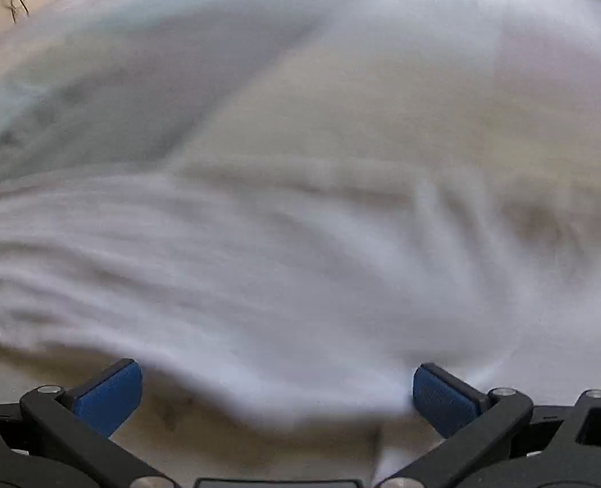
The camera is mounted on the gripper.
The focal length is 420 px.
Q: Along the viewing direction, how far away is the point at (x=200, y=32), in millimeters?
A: Approx. 434 millimeters
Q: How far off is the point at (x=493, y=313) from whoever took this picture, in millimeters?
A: Approx. 174 millimeters
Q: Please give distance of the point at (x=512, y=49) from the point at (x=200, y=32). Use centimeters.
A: Approx. 34.5 centimeters
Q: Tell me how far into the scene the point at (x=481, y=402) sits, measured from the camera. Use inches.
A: Approx. 3.5 inches
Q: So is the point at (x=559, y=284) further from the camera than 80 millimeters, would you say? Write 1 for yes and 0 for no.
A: 1
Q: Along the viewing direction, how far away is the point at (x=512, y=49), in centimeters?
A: Approx. 37.6 centimeters
